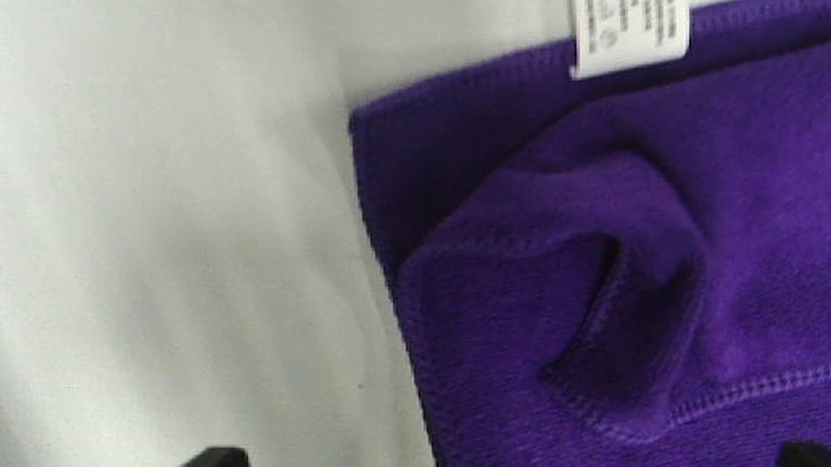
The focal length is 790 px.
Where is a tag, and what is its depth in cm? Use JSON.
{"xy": [627, 7], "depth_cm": 18.6}
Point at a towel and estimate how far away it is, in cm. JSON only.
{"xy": [775, 216], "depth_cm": 19.2}
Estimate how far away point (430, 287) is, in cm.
18.6
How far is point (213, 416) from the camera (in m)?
0.184
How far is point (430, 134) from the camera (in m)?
0.180
